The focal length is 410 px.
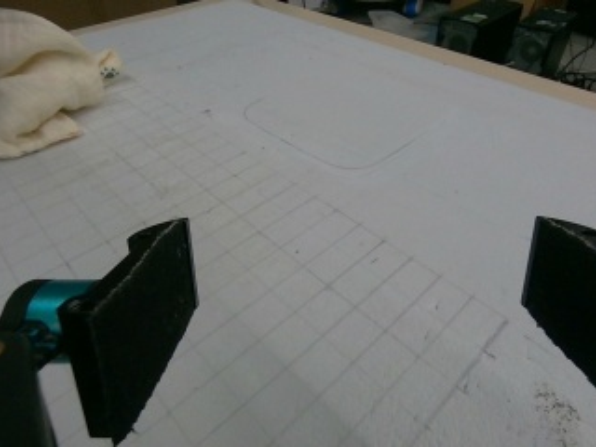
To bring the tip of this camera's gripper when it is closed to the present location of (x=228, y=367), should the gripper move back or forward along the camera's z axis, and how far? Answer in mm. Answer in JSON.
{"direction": "forward", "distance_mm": 71}

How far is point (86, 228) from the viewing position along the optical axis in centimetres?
25.8

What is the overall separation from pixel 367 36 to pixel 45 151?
38.3 cm

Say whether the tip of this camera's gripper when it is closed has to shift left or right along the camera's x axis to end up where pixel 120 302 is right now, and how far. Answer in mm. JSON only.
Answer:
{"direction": "left", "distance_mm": 44}

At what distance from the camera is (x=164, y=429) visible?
16.5 cm

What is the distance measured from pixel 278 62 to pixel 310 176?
21.7cm

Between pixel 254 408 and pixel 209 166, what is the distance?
0.184 m

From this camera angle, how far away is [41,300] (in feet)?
0.235

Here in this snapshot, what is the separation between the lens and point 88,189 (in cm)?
28.8

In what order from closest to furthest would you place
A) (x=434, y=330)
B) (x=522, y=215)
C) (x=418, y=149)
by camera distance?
(x=434, y=330) < (x=522, y=215) < (x=418, y=149)

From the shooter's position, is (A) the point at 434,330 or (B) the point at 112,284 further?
(A) the point at 434,330

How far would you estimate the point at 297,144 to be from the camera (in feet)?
1.052

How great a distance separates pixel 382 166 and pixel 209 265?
0.144 metres

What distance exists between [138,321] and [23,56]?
34.3 centimetres

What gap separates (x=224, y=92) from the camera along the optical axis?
15.61 inches

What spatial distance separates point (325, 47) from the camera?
1.575 ft

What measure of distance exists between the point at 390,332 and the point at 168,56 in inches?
16.48

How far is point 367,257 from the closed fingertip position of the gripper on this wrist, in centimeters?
12.0

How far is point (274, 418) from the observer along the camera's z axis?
0.542 feet

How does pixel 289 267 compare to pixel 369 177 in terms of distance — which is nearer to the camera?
pixel 289 267

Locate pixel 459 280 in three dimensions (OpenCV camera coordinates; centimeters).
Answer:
(8.7, 3.0, 21.3)

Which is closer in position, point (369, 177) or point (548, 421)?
point (548, 421)

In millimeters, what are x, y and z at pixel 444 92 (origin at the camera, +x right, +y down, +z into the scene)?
(140, -126, 380)

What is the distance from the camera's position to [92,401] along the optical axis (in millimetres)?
65

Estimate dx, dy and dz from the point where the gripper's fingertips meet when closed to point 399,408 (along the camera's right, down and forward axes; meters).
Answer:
(0.028, 0.070, 0.053)

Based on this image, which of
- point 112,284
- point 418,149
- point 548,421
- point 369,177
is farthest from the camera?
point 418,149

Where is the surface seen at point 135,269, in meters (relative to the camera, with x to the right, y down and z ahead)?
(-0.030, 0.008, 0.076)
